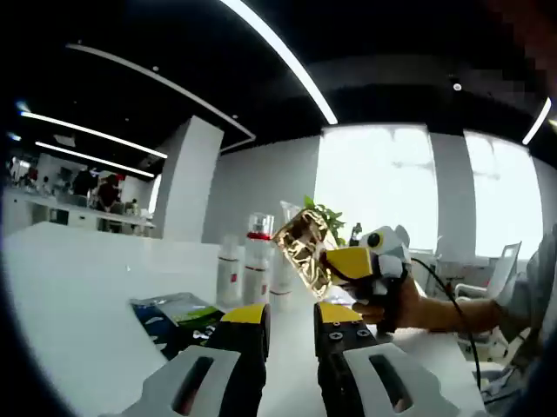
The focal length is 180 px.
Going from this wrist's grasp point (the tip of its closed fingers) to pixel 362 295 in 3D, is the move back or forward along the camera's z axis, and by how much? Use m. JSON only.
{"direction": "forward", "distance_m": 0.066}

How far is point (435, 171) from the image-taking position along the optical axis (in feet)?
5.929

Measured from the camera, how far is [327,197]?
7.997ft

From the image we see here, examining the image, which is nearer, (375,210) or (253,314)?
(253,314)

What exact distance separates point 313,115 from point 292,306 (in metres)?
2.778

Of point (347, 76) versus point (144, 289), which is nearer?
point (144, 289)

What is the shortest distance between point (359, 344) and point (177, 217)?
2.767 m

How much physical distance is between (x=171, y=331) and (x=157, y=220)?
8.486 ft

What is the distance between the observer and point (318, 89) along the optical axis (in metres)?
1.753

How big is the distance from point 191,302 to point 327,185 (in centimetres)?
241.4

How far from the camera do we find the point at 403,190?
2.013 metres

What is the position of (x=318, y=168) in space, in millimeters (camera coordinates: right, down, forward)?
(462, -711, 2582)

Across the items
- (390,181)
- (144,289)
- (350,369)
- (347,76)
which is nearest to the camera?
(350,369)

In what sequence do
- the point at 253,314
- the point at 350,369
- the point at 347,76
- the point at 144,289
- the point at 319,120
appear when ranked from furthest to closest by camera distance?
the point at 319,120, the point at 347,76, the point at 144,289, the point at 253,314, the point at 350,369

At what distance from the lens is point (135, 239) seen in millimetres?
530

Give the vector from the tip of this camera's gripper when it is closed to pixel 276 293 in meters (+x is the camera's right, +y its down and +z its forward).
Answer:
(-0.016, 0.078, 0.173)

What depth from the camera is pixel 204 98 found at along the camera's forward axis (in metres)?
2.167

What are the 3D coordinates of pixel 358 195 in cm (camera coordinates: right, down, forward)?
(92.1, -28.8, 226.0)

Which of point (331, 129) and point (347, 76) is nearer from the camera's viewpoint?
point (347, 76)

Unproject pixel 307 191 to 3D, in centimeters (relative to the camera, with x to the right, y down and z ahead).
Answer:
(29.2, -37.5, 258.4)

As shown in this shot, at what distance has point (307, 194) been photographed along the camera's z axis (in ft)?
8.441

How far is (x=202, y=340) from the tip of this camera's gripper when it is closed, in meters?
0.126

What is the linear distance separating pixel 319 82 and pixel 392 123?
1280 mm

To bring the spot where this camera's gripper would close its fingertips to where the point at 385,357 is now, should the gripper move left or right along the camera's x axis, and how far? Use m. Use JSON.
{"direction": "right", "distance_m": 0.040}

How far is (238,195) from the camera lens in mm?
3083

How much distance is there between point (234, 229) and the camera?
2.957m

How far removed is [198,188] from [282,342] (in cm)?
283.0
